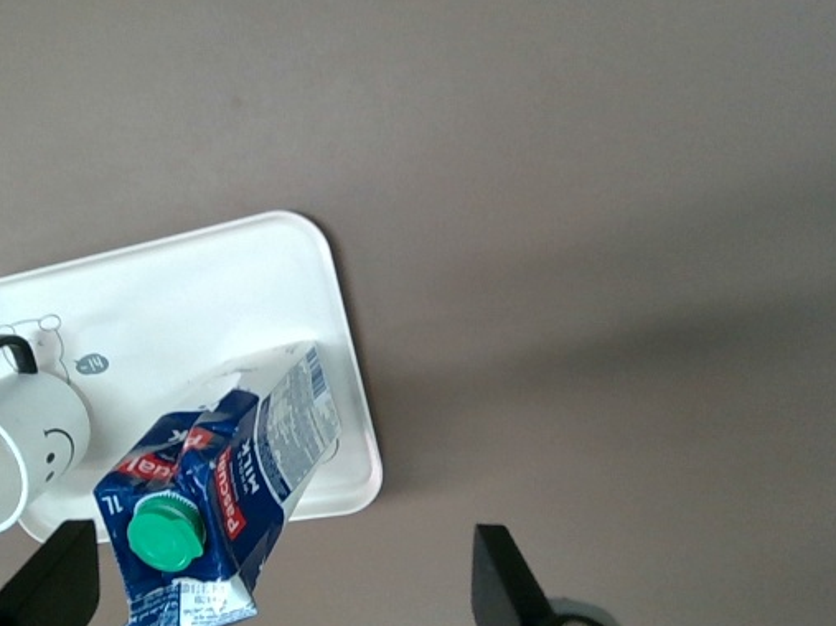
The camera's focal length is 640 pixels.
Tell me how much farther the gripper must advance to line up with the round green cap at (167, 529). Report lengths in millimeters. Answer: ~94 millimeters
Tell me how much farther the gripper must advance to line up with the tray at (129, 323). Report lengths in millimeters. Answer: ~306 millimeters
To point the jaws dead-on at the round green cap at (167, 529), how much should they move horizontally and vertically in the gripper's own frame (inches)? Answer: 2.2 inches left, 1.7 inches down
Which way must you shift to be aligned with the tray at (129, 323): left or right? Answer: left
